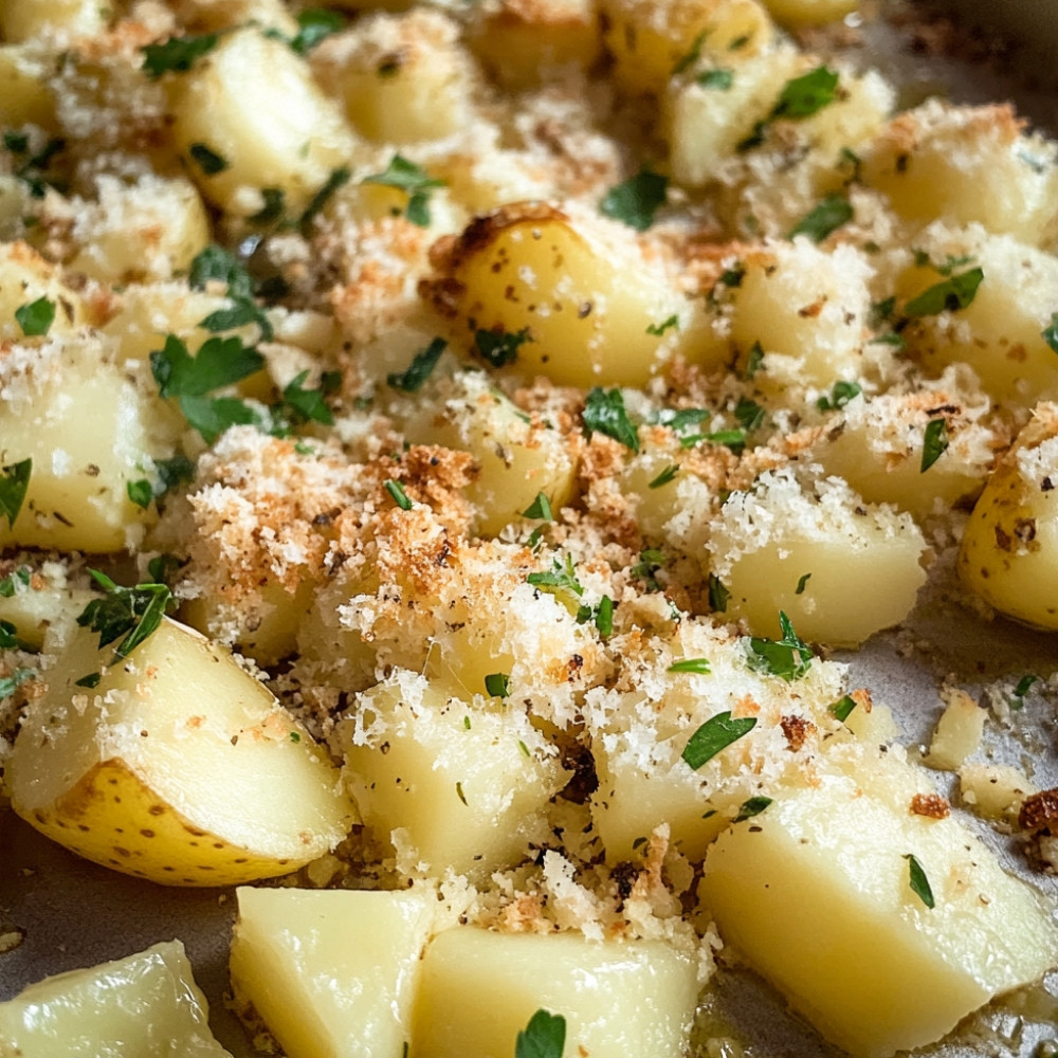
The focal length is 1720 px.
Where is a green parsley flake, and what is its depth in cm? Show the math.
Pixel: (125, 613)
Edges: (80, 625), (175, 600)
Size in the image = √((175 - 80)² + (625 - 600)²) = 98 px
Physical size ≈ 1.2 cm
Depth = focal length × physical size / size in the image = 1720 × 1.2 / 98 = 21.1 cm
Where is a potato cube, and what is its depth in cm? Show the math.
Pixel: (447, 777)
Edges: (347, 722), (544, 832)
Size in the image = √((544 - 347)² + (832 - 722)²) = 226 px
Physical size ≈ 2.6 cm
Depth = focal length × physical size / size in the image = 1720 × 2.6 / 226 = 19.8 cm
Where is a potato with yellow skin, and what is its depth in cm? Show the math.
Pixel: (174, 765)
Edges: (24, 717), (348, 822)
Size in the image = √((348 - 24)² + (822 - 717)²) = 341 px
Physical size ≈ 3.9 cm
Depth = focal length × physical size / size in the image = 1720 × 3.9 / 341 = 19.7 cm
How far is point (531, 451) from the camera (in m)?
0.223
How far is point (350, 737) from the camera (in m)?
0.206
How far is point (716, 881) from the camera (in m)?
0.197
